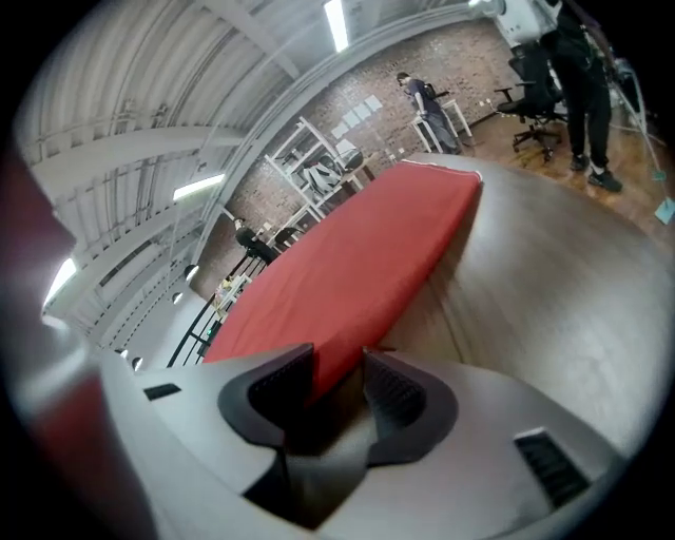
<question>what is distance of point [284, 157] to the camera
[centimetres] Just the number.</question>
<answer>289.0</answer>
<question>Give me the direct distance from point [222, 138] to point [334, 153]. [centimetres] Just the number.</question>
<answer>196.2</answer>
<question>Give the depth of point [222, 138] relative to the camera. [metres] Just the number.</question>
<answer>1.808</answer>
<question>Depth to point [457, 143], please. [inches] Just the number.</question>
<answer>82.2</answer>
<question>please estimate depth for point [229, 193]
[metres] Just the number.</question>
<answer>3.439</answer>
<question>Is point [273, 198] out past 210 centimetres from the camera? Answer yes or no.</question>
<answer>yes</answer>
